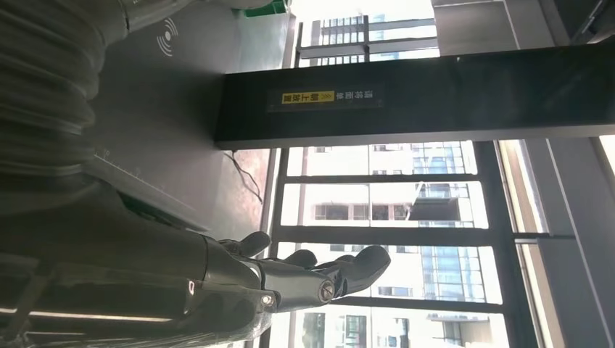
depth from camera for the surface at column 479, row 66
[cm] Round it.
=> 52 centimeters
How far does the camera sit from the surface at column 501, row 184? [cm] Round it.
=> 306 centimeters
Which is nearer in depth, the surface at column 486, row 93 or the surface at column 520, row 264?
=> The surface at column 486, row 93
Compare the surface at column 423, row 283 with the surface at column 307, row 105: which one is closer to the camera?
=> The surface at column 307, row 105
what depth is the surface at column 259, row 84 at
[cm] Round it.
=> 58 centimeters
